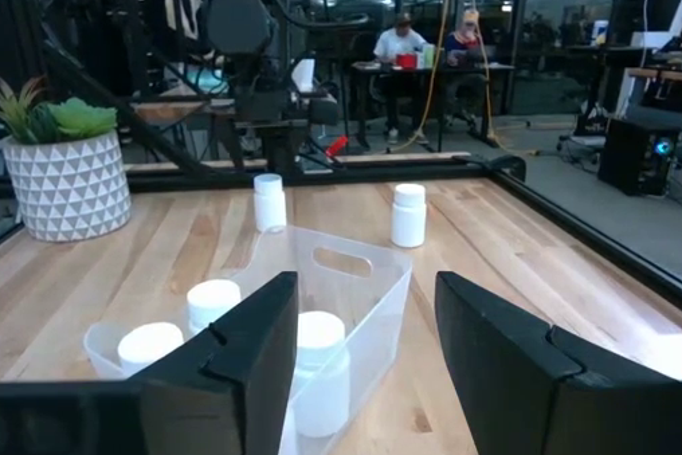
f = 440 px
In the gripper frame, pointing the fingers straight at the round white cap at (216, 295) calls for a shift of 9.1 cm to the left and 9.4 cm down.
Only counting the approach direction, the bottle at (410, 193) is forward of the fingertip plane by 39.3 cm.
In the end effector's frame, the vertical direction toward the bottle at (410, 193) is down.
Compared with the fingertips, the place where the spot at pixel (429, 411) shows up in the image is lower.
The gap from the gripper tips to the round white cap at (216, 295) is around 20.9 cm.
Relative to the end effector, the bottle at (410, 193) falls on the right.
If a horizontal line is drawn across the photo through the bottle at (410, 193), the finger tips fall below it.
